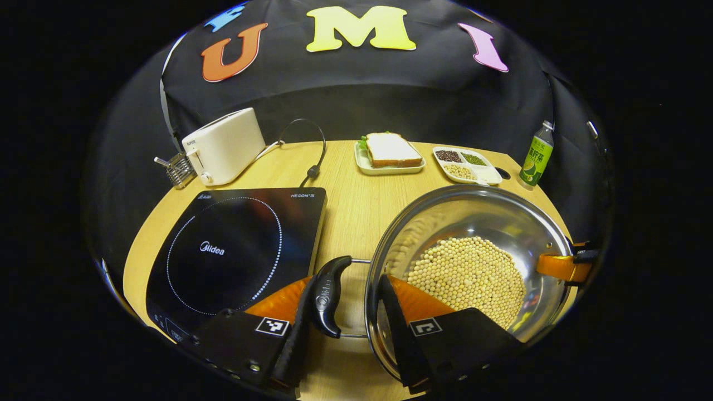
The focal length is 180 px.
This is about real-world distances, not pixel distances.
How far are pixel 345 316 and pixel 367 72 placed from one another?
2.097 ft

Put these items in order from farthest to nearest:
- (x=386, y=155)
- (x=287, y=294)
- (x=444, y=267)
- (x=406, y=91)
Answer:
(x=406, y=91) → (x=386, y=155) → (x=444, y=267) → (x=287, y=294)

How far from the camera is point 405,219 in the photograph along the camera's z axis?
16.7 centimetres

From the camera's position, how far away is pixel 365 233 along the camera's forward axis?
24.4 cm

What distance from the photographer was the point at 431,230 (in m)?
0.20

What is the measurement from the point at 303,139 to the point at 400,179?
1.296 ft

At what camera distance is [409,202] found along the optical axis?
28.4 cm

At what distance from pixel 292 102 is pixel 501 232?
2.133 feet

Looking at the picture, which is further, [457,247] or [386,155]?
[386,155]

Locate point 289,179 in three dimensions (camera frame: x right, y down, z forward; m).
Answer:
(-0.137, -0.058, 0.353)

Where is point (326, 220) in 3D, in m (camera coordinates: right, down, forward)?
(-0.042, 0.028, 0.265)

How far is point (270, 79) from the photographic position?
0.39 metres

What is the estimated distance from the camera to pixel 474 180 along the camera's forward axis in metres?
0.29

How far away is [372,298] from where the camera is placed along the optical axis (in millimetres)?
114

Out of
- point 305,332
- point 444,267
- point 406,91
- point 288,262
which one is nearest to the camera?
point 305,332

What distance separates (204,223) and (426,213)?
300mm

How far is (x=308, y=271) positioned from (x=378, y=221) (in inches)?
5.48

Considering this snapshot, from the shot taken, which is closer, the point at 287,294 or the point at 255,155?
the point at 287,294

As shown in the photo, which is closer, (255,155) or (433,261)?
(433,261)

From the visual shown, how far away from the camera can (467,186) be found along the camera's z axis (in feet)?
0.62

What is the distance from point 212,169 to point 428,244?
45.3 cm

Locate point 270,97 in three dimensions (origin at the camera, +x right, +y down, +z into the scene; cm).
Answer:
(-28.0, -40.1, 44.2)

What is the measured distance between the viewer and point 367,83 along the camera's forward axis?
1.385 feet
